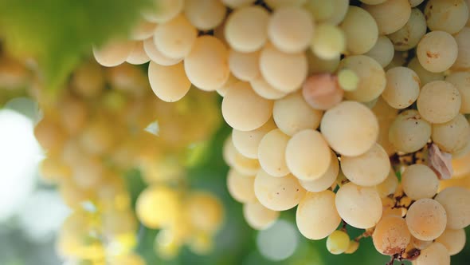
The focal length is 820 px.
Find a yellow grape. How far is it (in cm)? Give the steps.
Location: (307, 155)
Endpoints: (305, 129), (310, 179)
Span in the image = √((310 − 305)² + (179 − 129)²) = 50 px
Real span ≈ 1.7 cm
Distance from the camera = focal length × real span ÷ span in the image = 820 × 1.7 ÷ 50 = 27.9 cm
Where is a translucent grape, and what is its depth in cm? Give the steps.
Location: (350, 128)
Endpoints: (323, 118), (376, 139)
Span in the image = √((376 − 323)² + (139 − 118)²) = 57 px
Real span ≈ 1.9 cm
Distance from the camera = focal length × real span ÷ span in the image = 820 × 1.9 ÷ 57 = 27.3 cm
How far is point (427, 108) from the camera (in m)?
0.313
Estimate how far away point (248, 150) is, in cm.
31.9
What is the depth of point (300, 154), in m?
0.280
